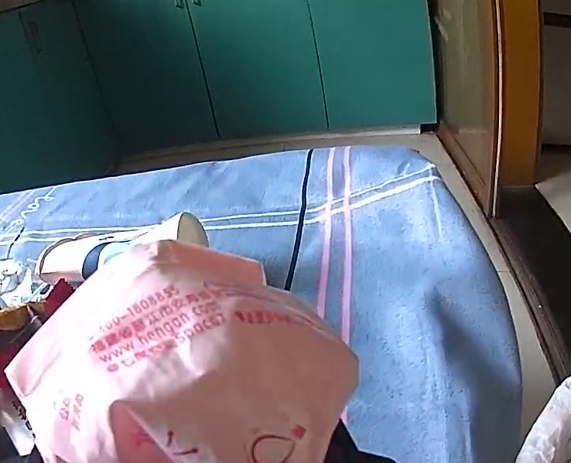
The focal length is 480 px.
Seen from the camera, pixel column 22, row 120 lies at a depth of 4.1 feet.
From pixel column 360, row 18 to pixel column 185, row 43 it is 2.1 feet.
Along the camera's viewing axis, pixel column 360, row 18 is 5.2 feet out.
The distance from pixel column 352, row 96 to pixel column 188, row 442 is 5.8 feet.
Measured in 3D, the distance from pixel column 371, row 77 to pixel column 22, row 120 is 3.9 feet.
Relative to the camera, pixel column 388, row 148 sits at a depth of 1.3 feet.
